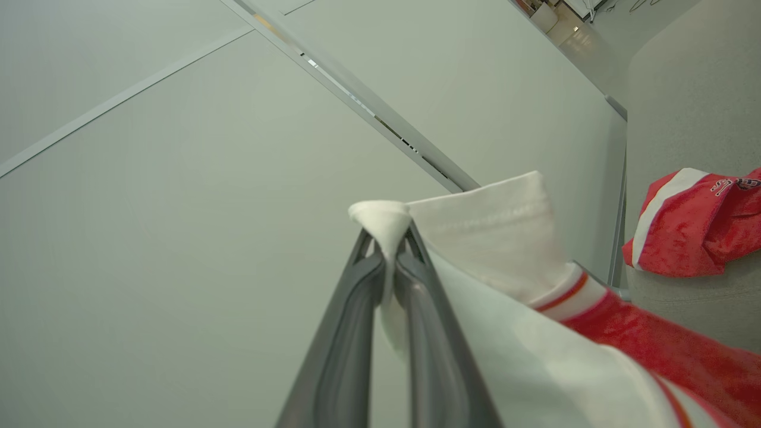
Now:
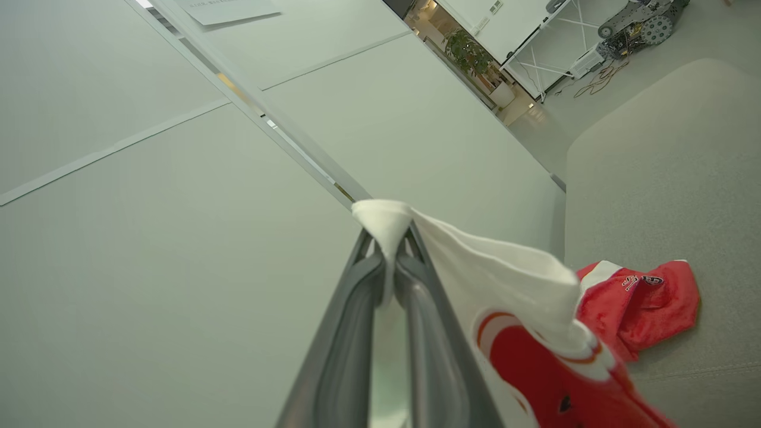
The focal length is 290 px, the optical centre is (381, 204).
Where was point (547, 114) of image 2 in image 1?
[596, 35]
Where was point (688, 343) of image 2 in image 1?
out of view
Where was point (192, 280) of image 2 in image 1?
[240, 211]
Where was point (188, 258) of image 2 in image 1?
[233, 190]
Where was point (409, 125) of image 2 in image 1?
[446, 46]
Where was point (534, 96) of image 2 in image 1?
[581, 15]
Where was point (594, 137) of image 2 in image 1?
[662, 45]
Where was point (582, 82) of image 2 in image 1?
out of view
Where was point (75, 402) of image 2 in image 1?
[145, 325]
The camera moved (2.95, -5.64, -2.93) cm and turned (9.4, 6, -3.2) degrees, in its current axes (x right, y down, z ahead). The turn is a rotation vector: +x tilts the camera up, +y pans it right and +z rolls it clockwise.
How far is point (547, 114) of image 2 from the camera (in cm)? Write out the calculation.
Same point in image 1: (596, 35)
Lens distortion: too large to triangulate
Depth ≈ 322.3 cm
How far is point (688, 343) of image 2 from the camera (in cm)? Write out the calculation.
Same point in image 1: out of view, so can't triangulate
Depth ≈ 38.9 cm
